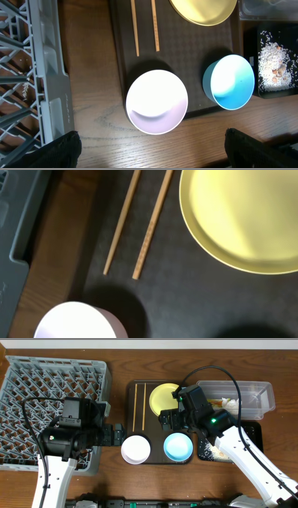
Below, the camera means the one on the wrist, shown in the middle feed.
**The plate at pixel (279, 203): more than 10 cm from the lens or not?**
yes

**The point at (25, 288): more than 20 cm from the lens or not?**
yes

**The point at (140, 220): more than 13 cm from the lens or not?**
yes

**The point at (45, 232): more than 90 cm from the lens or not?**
no

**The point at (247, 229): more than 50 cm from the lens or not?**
no

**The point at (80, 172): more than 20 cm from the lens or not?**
yes

